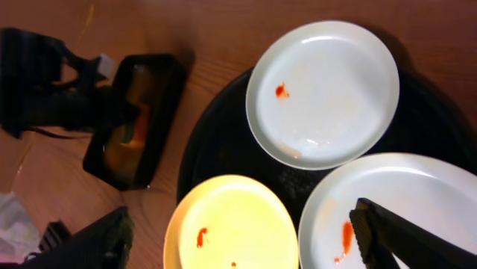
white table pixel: white table not found
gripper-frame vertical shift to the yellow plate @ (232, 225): 18 centimeters down
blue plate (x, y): not in view
